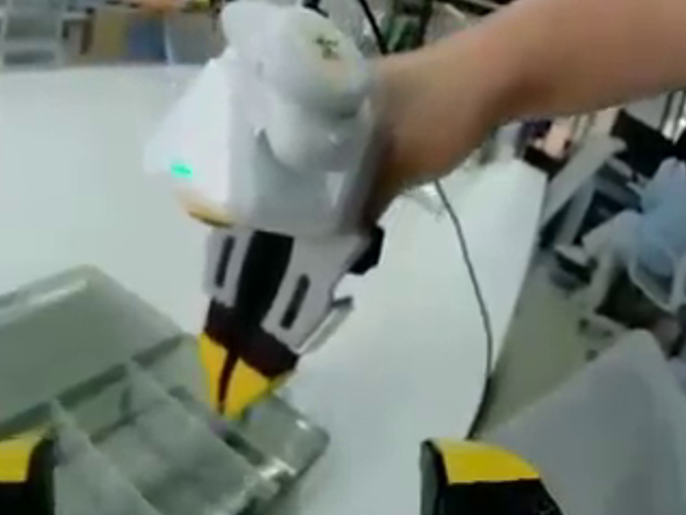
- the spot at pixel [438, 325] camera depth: 19 in
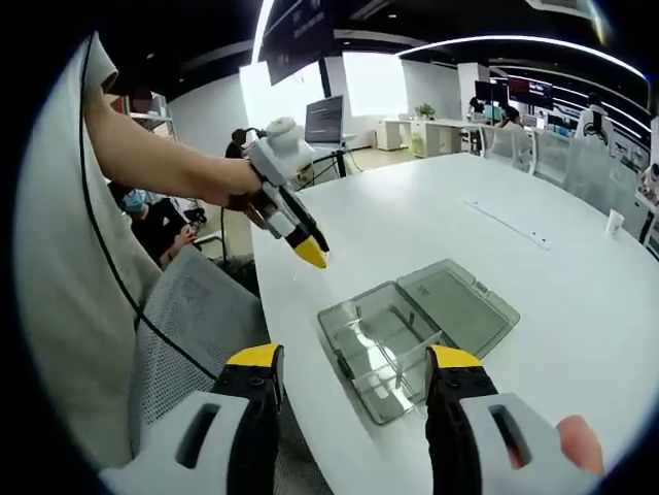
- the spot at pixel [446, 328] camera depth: 10 in
